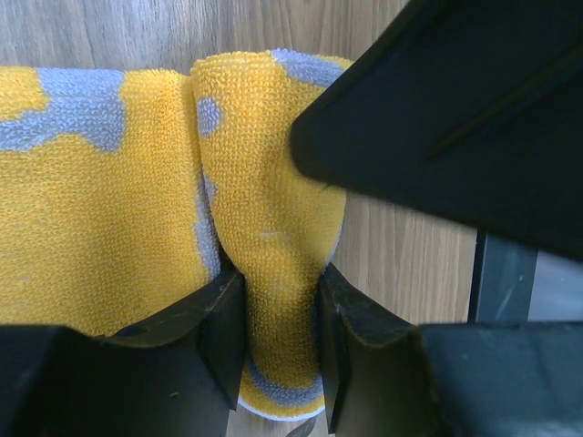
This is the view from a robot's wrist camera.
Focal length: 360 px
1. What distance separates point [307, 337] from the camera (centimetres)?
12.8cm
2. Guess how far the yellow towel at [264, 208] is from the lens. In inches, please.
4.4in
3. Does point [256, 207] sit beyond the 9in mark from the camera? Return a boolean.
false
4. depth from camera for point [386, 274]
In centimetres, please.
22.0cm
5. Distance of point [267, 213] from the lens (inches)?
4.4in
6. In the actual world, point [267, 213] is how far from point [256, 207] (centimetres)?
0.4cm
